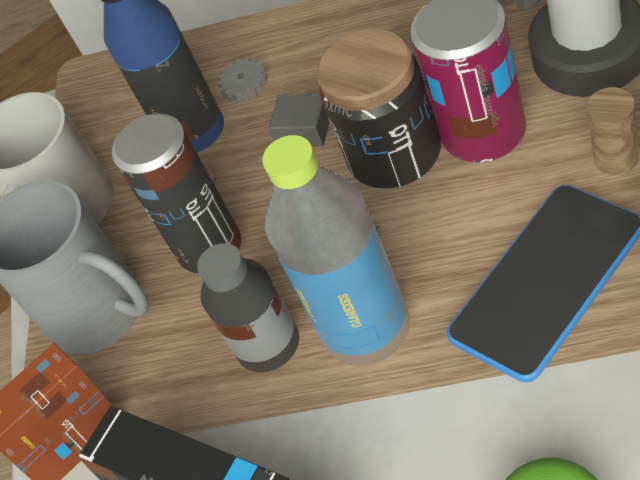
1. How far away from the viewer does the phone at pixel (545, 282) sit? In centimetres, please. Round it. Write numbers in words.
Eighty-one centimetres
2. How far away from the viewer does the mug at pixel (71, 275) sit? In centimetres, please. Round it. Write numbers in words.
Eighty-three centimetres
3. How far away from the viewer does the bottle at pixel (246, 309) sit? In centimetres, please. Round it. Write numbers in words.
Seventy-nine centimetres
